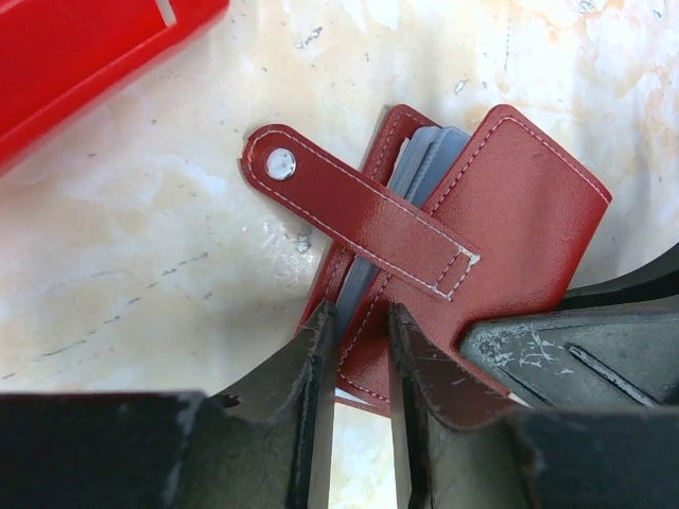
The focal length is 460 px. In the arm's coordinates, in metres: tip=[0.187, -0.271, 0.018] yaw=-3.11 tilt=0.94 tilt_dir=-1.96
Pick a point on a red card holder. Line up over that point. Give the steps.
Red card holder: pixel (474, 255)
Going straight down, the gripper lands at: (361, 314)
Error right in the picture ≈ 0.034 m
Error up in the picture ≈ 0.020 m
Picture right, in the arm's axes = (cos(yaw), sin(yaw)) = (cos(-3.11), sin(-3.11)) = (-1.000, -0.032)
Picture up, in the arm's axes = (-sin(yaw), cos(yaw)) = (0.032, -1.000)
Move = error right × picture right + error up × picture up = 0.034 × (-1.000, -0.032) + 0.020 × (0.032, -1.000) = (-0.033, -0.021) m
New position = tip + move = (0.187, -0.271) + (-0.033, -0.021) = (0.154, -0.292) m
Distance to move = √((-0.033)² + (-0.021)²) = 0.039 m
Already lined up (within 0.02 m)? 0.039 ≥ 0.02, so no
